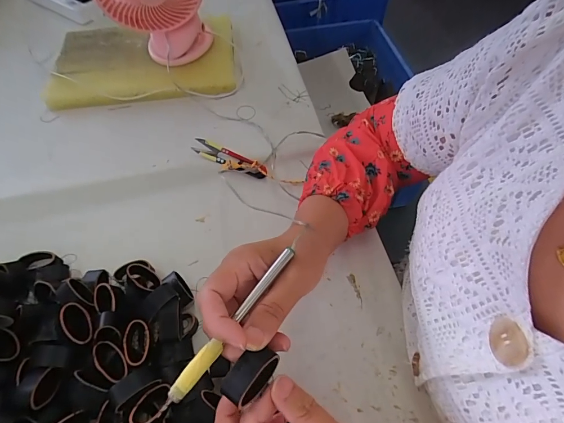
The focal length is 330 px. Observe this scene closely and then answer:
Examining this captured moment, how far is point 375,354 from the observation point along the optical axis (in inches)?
12.72

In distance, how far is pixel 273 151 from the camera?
0.443 meters

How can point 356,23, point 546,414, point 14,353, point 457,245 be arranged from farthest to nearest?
1. point 356,23
2. point 14,353
3. point 457,245
4. point 546,414

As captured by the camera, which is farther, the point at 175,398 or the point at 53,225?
the point at 53,225

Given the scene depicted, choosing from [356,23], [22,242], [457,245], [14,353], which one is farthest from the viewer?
[356,23]

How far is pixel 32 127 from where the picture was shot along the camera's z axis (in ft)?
1.558

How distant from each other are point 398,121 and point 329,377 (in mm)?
269

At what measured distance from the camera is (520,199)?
0.665 ft

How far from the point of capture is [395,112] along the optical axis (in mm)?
349

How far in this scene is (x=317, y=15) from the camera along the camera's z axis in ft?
4.159

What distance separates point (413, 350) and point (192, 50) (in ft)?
1.720

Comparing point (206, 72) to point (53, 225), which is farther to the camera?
point (206, 72)

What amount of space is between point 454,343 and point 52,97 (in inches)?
23.76

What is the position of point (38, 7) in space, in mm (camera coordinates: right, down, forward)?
(-466, -391, 624)

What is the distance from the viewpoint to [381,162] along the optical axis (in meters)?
0.345

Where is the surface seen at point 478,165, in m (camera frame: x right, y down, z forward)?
(0.146, -0.034, 0.242)

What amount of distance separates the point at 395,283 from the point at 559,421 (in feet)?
0.620

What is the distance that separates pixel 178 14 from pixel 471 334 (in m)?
0.523

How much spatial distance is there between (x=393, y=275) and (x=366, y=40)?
122.6 centimetres

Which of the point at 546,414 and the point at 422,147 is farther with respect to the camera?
the point at 422,147

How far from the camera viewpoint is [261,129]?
1.566 ft

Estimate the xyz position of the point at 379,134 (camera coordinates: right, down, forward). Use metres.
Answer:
(0.112, -0.088, 0.375)

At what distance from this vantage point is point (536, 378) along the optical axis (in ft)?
0.639
